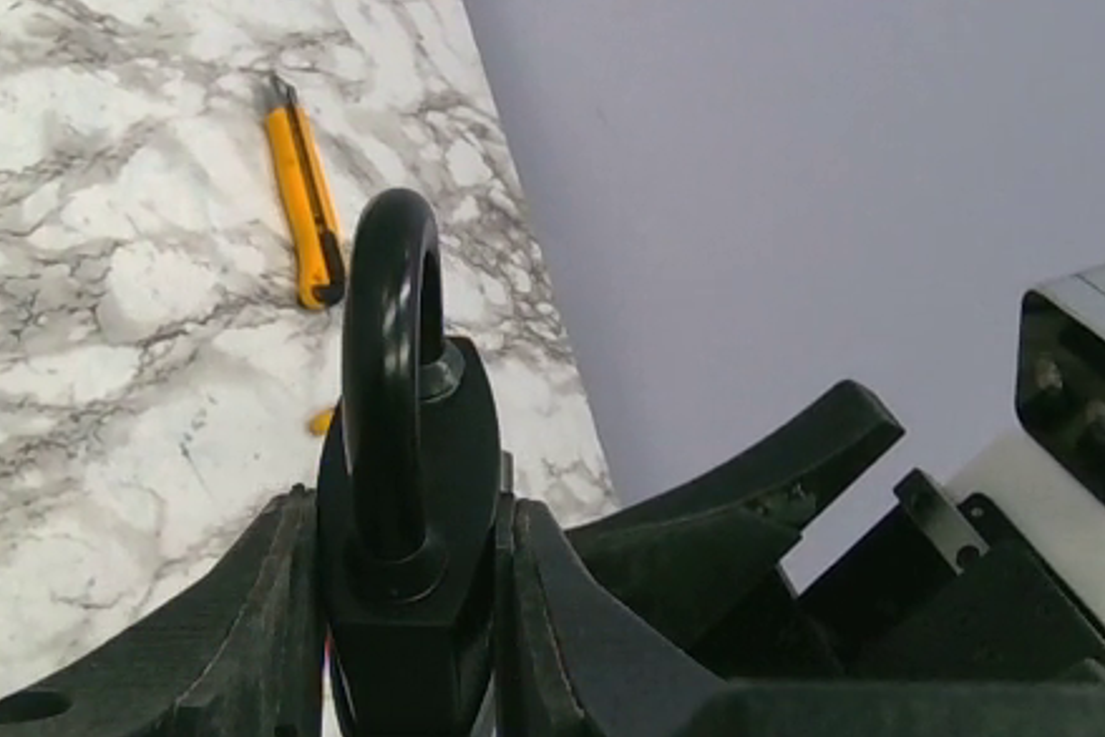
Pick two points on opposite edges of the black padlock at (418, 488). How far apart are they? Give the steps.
True size ≈ 2.5 cm
Opposite edges: (318, 484), (499, 492)
Size in pixels = sqrt((499 - 318)^2 + (492 - 484)^2) = 181 px
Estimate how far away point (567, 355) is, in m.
0.789
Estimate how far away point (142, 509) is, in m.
0.443
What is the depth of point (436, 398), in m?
0.146
